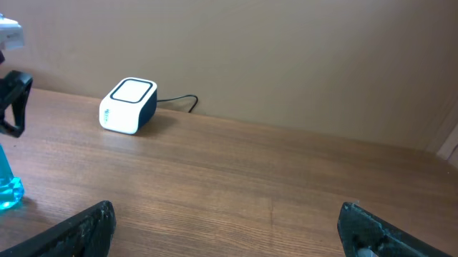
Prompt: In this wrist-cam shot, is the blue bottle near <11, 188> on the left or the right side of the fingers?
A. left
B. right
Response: A. left

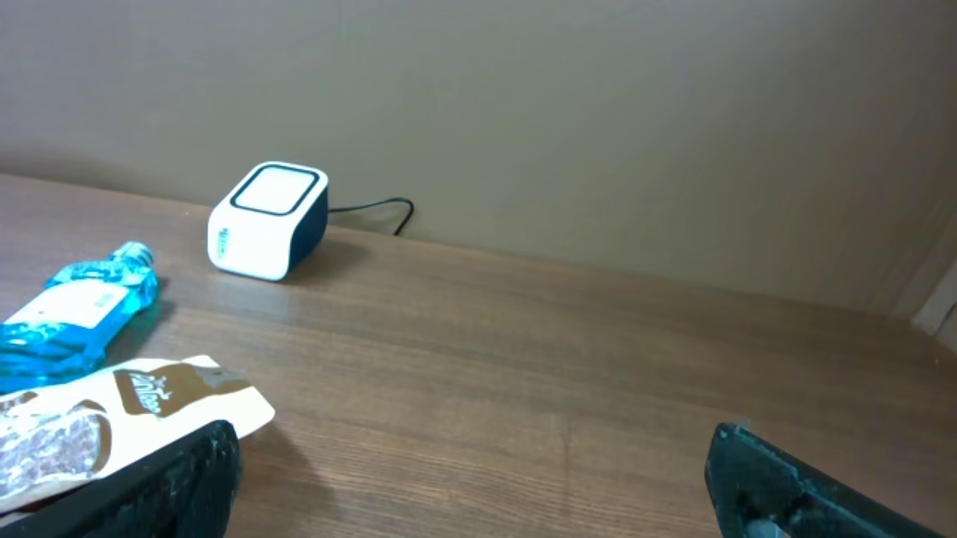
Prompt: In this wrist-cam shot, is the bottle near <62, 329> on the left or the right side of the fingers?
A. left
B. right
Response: A. left

